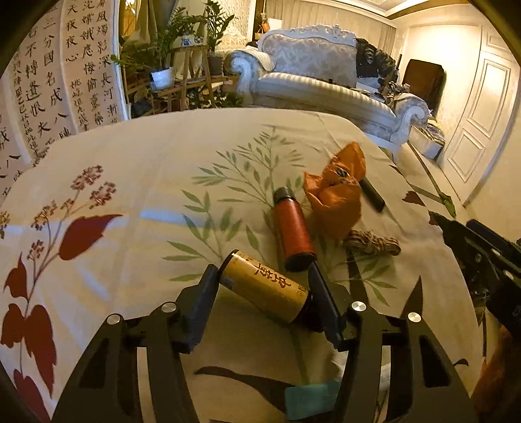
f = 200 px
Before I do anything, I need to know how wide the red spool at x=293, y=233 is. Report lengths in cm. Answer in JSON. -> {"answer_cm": 2.1}
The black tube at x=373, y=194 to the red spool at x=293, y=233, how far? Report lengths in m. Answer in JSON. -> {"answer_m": 0.123}
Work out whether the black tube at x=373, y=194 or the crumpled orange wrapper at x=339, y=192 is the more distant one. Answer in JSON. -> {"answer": "black tube"}
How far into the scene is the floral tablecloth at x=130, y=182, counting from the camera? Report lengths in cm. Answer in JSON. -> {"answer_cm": 18.8}
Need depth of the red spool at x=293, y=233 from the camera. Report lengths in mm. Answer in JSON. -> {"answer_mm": 138}
